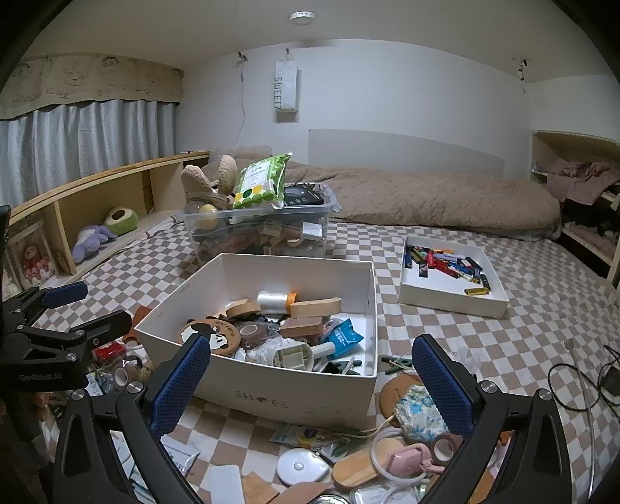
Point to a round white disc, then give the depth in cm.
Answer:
(304,465), 19.7 cm

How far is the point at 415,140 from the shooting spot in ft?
3.45

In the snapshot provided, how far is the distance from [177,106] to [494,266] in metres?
1.88

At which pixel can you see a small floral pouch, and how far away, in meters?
(421, 413), 0.229 meters

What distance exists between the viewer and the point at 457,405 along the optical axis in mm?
63

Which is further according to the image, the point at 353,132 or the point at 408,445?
the point at 353,132

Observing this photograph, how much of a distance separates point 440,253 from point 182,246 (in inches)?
34.01

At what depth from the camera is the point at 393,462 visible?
0.575ft

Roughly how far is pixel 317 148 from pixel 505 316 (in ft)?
3.74

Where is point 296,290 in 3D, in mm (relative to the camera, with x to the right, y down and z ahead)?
(-31, 48, 470)

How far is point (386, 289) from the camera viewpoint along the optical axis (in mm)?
547

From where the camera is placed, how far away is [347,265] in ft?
1.41

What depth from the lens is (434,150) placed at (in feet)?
3.45

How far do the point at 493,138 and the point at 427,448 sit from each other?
150.9cm

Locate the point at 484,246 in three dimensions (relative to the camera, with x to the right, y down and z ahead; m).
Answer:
(0.670, -0.079, 0.754)

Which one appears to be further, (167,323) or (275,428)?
(167,323)

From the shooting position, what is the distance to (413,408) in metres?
0.24

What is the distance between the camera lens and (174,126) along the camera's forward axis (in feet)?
3.88

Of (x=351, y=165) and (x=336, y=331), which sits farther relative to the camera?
(x=351, y=165)

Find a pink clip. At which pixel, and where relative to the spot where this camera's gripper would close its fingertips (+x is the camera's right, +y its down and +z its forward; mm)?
[413, 458], offset (106, 166, 46)
